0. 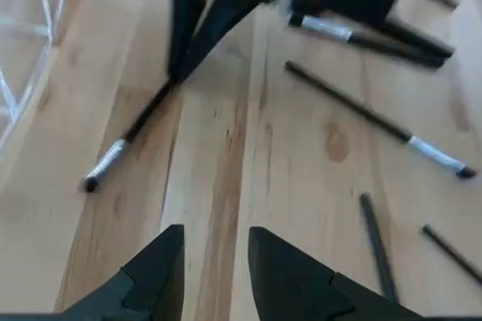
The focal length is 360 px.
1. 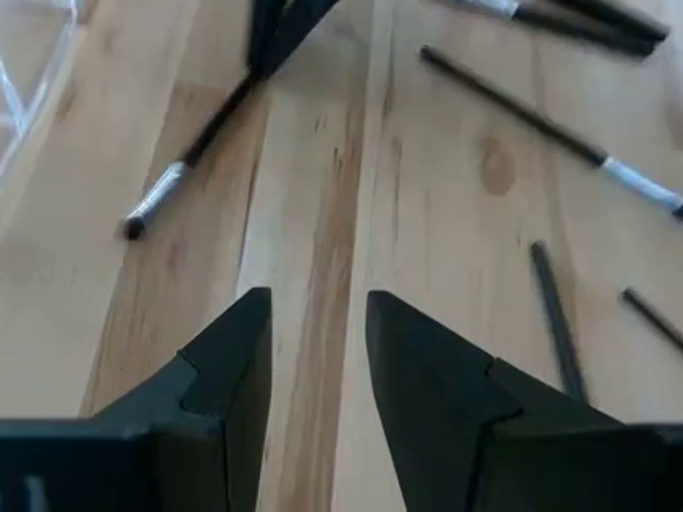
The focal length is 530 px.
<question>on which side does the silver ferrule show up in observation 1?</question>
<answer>Right.</answer>
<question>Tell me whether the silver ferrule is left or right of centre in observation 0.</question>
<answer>Right.</answer>
